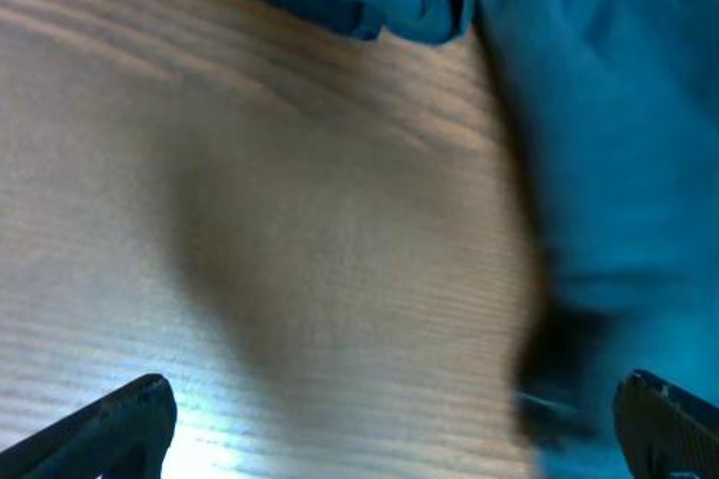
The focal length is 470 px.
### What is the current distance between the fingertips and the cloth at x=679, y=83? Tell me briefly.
Around 0.327m to the cloth at x=679, y=83.

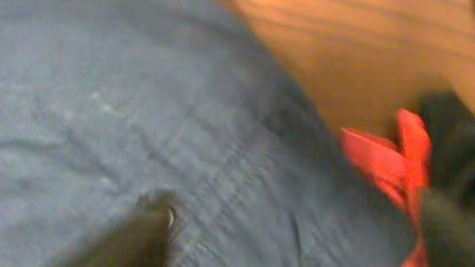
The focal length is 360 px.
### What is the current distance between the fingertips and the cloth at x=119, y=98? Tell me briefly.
Around 0.145m to the cloth at x=119, y=98.

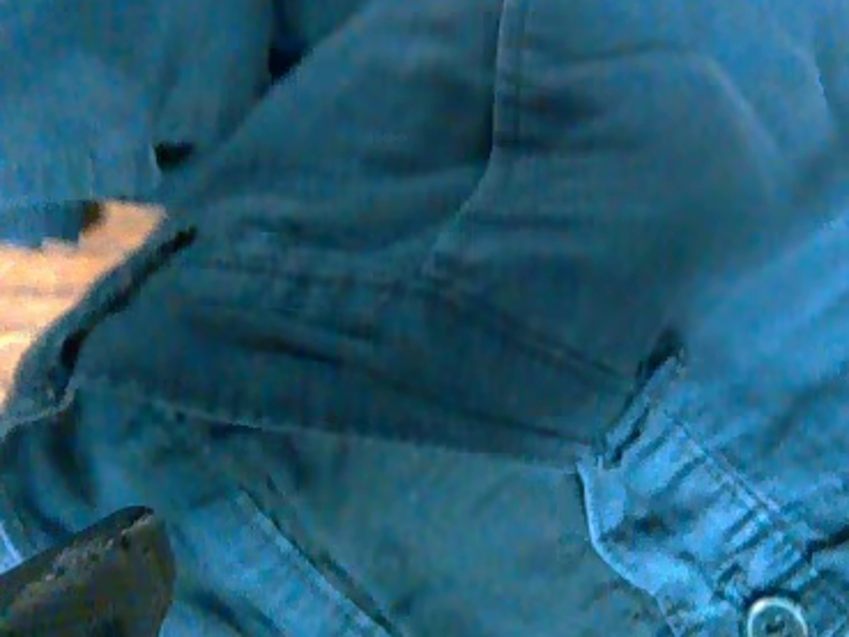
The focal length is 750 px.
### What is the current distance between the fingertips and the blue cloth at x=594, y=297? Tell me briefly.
Around 0.113m to the blue cloth at x=594, y=297.

